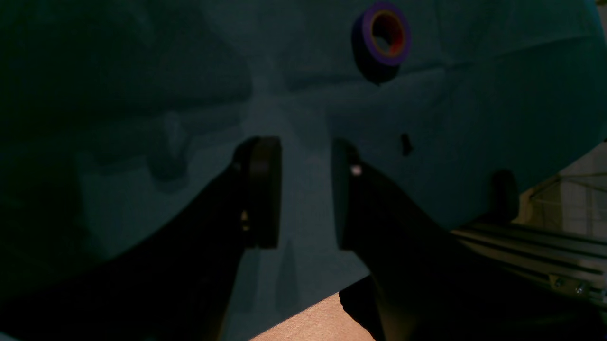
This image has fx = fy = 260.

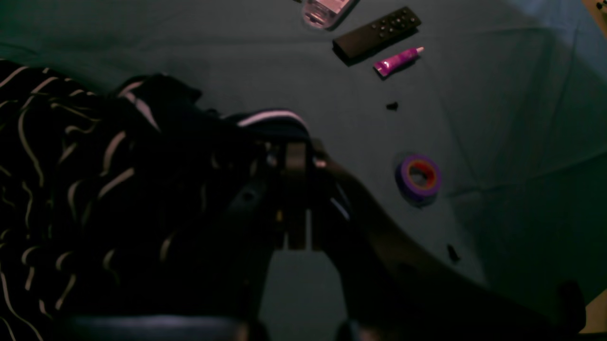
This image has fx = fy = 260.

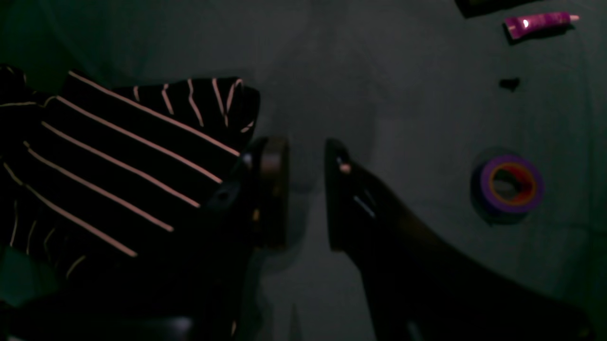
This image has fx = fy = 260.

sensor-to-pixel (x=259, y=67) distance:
26.2 centimetres.
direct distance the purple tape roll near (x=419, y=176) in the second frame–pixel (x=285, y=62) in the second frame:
22.0 centimetres.
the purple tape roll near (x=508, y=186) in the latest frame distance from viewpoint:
23.4 centimetres.
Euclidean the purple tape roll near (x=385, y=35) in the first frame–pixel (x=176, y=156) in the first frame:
19.2 centimetres.
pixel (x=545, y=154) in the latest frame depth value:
23.8 centimetres.
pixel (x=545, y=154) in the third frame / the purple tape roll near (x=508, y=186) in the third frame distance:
4.8 centimetres.
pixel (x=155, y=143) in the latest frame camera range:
24.0 centimetres.
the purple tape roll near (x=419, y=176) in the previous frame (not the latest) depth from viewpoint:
31.1 centimetres.
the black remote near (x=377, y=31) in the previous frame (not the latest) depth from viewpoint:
37.4 centimetres.
